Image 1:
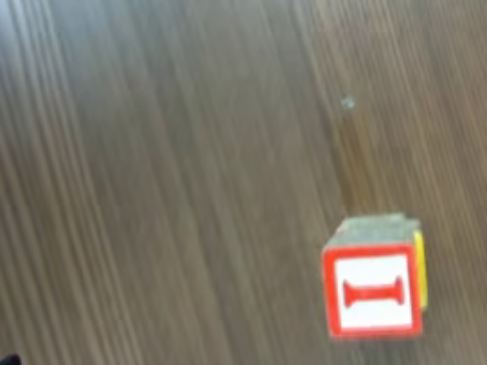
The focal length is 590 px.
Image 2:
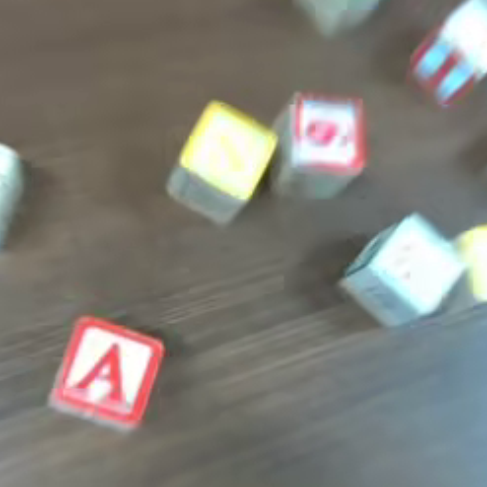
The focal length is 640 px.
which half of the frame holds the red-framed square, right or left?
Left.
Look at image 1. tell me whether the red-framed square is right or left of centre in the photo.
Right.
